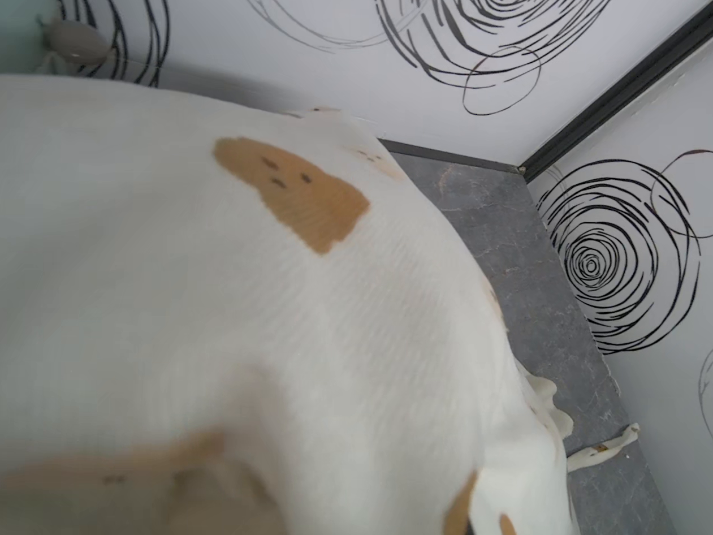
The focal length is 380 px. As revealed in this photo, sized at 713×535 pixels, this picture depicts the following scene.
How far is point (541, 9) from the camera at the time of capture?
410mm

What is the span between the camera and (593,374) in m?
0.538

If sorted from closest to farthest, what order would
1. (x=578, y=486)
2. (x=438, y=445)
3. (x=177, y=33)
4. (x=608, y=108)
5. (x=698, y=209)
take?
(x=438, y=445) < (x=177, y=33) < (x=578, y=486) < (x=698, y=209) < (x=608, y=108)

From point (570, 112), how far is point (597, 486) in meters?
0.535

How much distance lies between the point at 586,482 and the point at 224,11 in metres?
0.630

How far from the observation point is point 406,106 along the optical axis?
0.511 metres

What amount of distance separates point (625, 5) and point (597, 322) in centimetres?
45.9

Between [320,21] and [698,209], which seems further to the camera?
[698,209]

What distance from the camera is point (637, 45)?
1.575 ft

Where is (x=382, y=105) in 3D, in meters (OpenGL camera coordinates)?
(0.037, 0.203, -0.501)

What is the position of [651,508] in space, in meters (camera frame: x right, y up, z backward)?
(0.412, -0.316, -0.479)

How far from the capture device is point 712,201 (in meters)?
0.461

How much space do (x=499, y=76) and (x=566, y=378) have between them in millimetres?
412

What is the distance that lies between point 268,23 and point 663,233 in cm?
60.2

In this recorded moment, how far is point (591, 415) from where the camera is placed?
497 mm

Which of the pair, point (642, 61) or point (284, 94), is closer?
point (284, 94)

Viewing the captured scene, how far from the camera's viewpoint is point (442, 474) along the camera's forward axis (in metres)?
0.068

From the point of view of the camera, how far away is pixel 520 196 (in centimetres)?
63.6

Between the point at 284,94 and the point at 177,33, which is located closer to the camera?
the point at 177,33

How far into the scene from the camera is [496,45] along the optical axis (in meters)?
0.447

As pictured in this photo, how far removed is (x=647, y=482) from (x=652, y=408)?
0.108 metres

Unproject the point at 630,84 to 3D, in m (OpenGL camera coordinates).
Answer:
(0.435, 0.273, -0.531)

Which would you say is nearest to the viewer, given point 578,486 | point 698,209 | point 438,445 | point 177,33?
point 438,445
